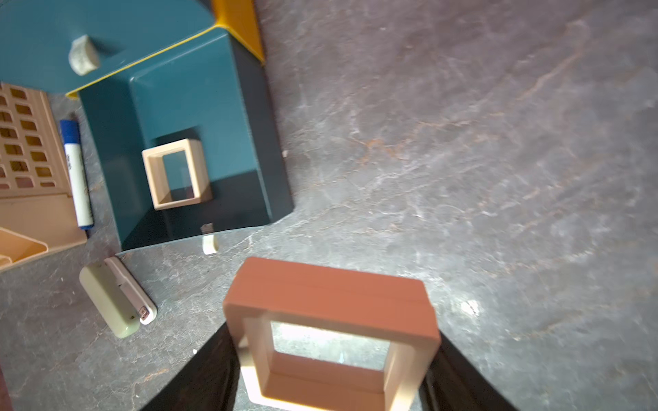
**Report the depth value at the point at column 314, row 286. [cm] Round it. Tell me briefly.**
Measured from the camera, the point at column 314, row 286 is 8 centimeters away.

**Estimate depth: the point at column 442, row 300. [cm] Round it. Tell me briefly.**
The distance from the camera to the point at column 442, row 300 is 23 centimeters.

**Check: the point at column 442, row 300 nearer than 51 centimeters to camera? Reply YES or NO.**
YES

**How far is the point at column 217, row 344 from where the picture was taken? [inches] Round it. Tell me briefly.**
The range from the camera to the point at column 217, row 344 is 3 inches.

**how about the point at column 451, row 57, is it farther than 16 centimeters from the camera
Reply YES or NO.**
YES

